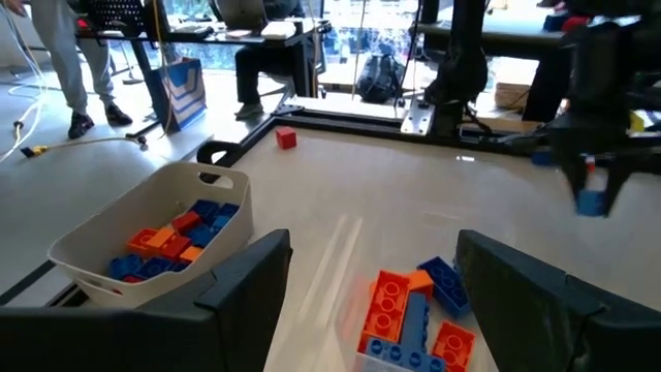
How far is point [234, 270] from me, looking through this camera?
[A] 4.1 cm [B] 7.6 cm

B

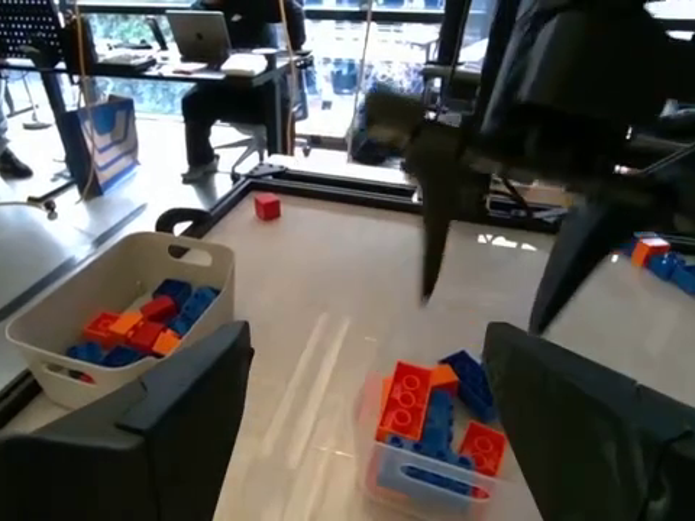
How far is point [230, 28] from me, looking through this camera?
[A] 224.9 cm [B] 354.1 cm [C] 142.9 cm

A

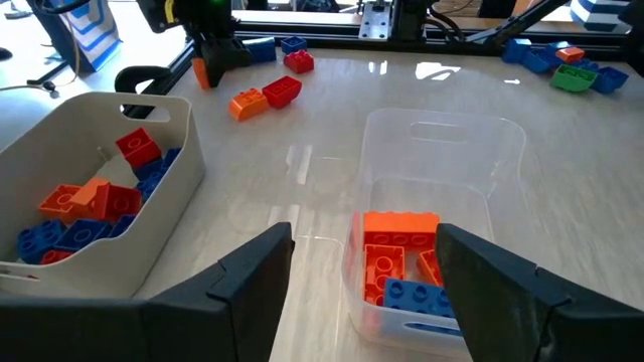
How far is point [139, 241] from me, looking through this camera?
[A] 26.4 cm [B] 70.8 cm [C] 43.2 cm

A

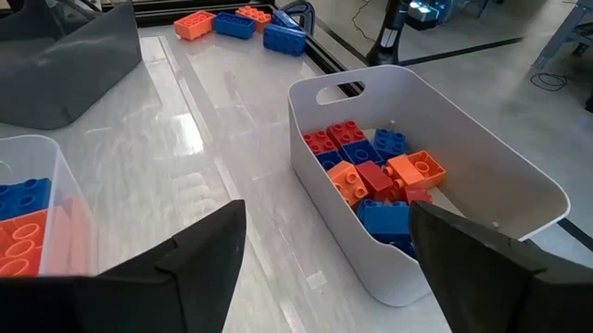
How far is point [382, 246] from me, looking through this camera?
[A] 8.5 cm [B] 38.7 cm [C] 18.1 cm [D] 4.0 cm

C

